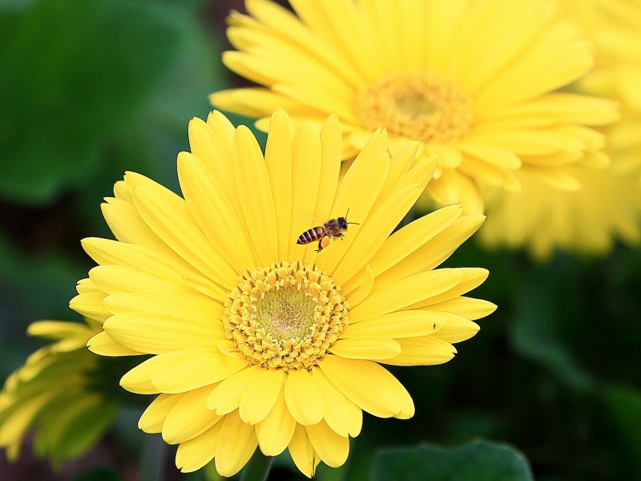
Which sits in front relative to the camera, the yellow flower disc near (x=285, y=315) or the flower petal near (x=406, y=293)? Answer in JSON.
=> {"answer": "flower petal"}
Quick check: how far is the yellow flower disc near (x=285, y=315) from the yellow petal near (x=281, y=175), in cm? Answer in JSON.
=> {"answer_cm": 3.5}
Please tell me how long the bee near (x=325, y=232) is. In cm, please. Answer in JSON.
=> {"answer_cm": 1.3}
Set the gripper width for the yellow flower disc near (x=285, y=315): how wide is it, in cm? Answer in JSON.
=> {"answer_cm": 2.6}
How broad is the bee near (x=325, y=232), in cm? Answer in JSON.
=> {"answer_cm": 0.4}
